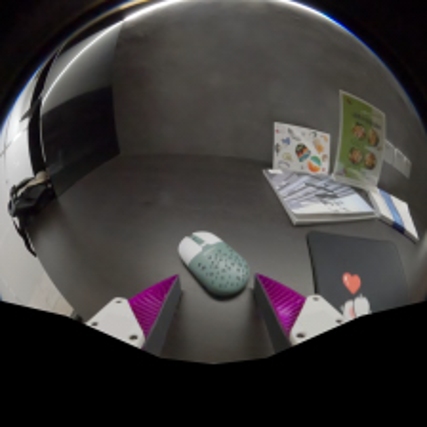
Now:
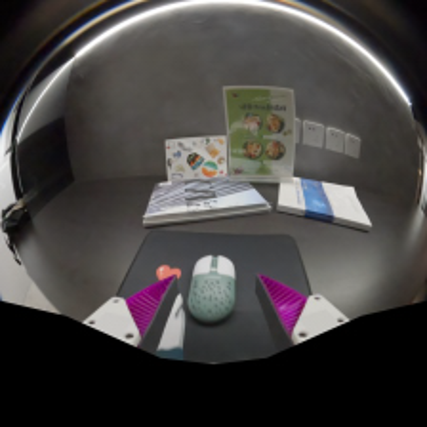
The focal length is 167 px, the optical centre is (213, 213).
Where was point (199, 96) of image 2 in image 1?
[308, 87]
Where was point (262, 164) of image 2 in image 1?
[358, 171]
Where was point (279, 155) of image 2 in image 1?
[371, 166]
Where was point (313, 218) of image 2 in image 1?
[395, 228]
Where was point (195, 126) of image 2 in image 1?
[302, 116]
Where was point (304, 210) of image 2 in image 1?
[393, 221]
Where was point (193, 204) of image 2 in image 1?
[328, 204]
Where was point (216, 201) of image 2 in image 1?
[342, 202]
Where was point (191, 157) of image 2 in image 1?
[300, 147]
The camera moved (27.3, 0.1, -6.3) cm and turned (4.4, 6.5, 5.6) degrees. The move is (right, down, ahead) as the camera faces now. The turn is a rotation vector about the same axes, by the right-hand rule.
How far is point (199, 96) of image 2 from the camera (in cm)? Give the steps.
In image 1: (308, 87)
Lens distortion: too large to triangulate
Estimated depth ≈ 46.7 cm
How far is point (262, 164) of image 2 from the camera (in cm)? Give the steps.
In image 1: (358, 171)
Lens distortion: too large to triangulate
Estimated depth ≈ 49.6 cm
